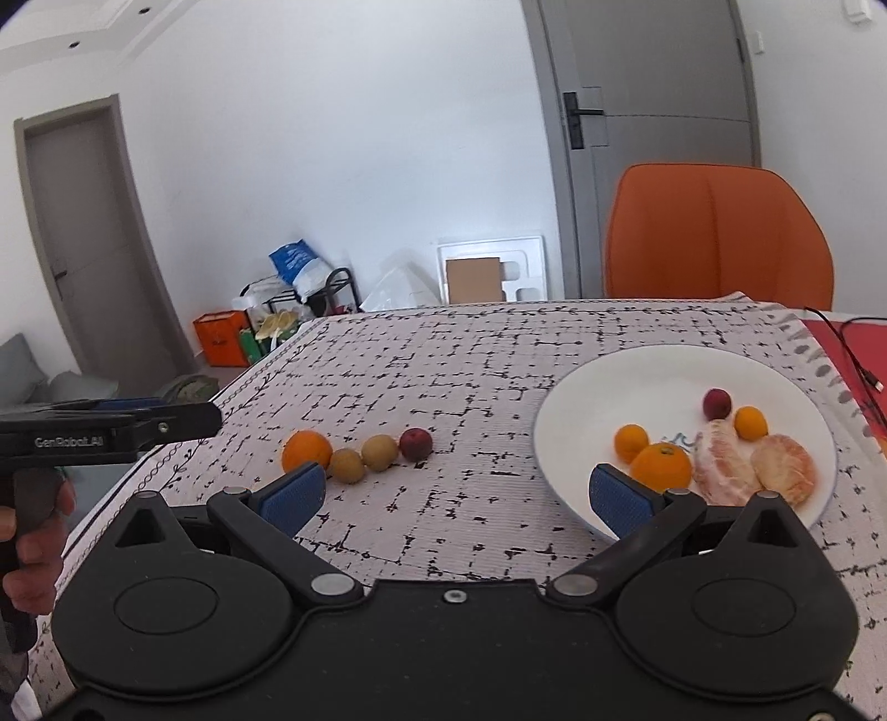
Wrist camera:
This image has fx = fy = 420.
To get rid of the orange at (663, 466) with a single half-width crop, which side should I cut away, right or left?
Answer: right
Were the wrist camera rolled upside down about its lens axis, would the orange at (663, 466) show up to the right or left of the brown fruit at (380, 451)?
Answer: left
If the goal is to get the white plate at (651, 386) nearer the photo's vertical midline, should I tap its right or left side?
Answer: right
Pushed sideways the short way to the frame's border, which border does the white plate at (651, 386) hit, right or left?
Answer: right
